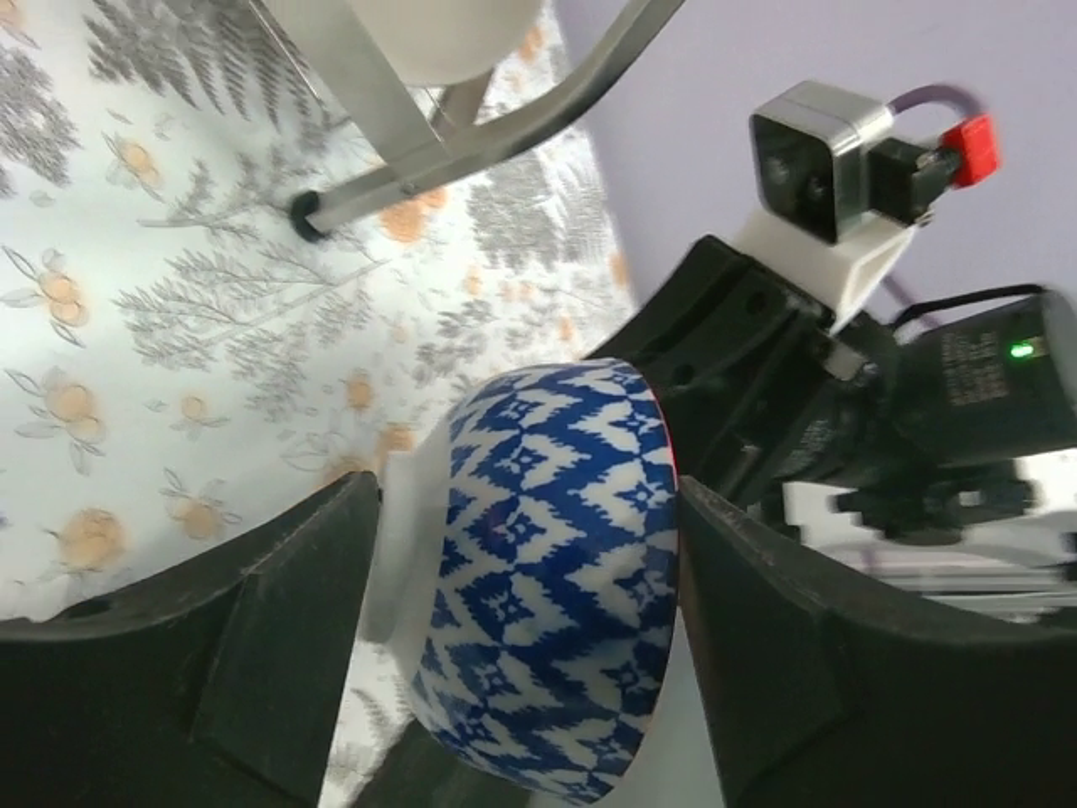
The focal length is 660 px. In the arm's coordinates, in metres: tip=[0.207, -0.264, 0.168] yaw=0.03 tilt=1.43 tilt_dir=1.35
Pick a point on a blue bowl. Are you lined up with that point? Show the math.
Blue bowl: pixel (535, 682)
Going straight down, the gripper lands at: (519, 489)
Error right in the picture ≈ 0.000 m
Error up in the picture ≈ -0.040 m
Picture right, in the arm's axes = (cos(yaw), sin(yaw)) = (cos(0.03), sin(0.03)) = (1.000, 0.030)
Picture up, in the arm's axes = (-sin(yaw), cos(yaw)) = (-0.030, 1.000)
Move = error right * picture right + error up * picture up = 0.000 * (1.000, 0.030) + (-0.040) * (-0.030, 1.000) = (0.001, -0.040) m
Goal = tip + move = (0.207, -0.264) + (0.001, -0.040) = (0.208, -0.304) m
Length of the move = sqrt(0.001^2 + (-0.040)^2) = 0.040 m
Lined up (within 0.02 m)? 0.040 >= 0.02, so no
